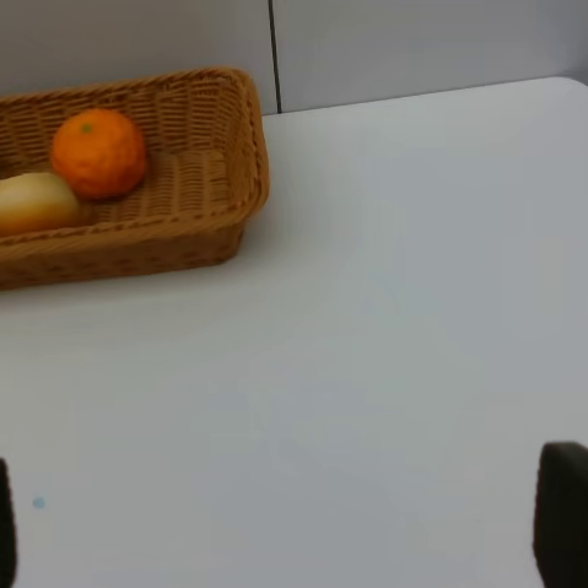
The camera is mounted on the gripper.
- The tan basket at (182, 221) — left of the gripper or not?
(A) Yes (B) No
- A
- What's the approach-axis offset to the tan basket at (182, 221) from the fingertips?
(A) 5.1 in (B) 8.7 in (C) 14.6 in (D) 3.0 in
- C
